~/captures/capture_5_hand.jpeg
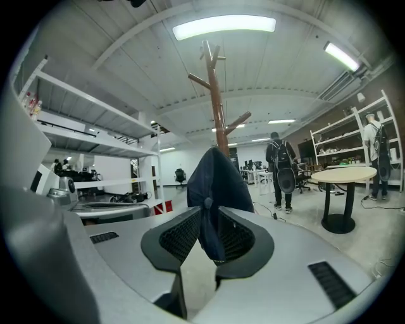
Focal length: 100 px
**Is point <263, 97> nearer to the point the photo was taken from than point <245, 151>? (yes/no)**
Yes.

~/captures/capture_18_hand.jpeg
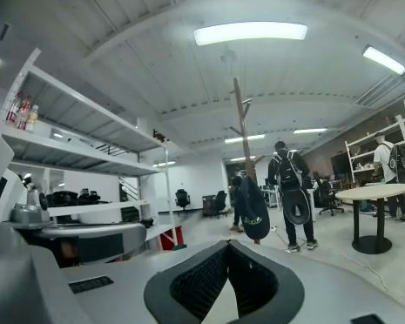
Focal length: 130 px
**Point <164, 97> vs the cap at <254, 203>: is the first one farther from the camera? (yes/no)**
Yes.

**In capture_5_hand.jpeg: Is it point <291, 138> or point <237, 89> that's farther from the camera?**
Point <291, 138>.

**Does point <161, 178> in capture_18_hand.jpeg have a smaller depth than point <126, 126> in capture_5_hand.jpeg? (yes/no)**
No.

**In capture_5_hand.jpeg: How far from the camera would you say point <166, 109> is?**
2.30 m.

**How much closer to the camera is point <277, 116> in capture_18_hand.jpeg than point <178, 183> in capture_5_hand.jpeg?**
1.80 m.

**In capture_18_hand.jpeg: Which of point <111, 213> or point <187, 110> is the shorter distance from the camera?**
Point <187, 110>.

